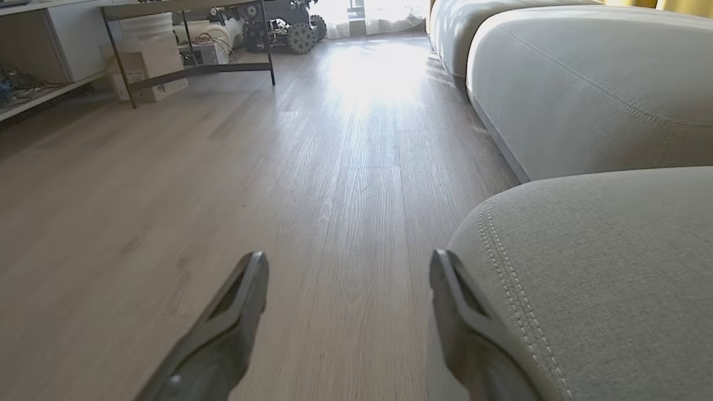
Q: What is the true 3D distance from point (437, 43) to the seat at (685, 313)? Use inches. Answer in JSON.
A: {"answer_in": 83.6}
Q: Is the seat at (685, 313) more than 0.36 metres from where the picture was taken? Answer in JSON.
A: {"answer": false}
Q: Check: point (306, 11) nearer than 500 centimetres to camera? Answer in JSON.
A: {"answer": true}
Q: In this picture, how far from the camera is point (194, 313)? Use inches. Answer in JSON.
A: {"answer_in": 29.4}
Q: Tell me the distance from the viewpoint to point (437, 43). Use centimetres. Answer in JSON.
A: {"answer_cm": 213.4}
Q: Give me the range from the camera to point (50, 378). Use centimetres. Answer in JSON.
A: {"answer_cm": 63.9}
